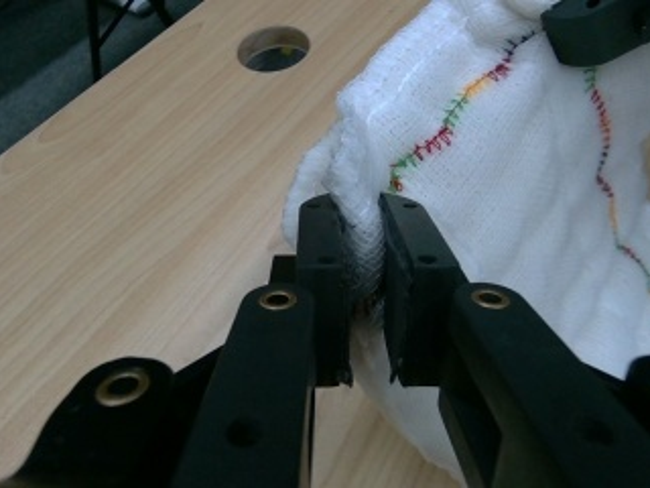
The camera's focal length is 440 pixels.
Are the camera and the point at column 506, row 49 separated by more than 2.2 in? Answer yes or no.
yes
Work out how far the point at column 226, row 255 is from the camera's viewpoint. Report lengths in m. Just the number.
0.216
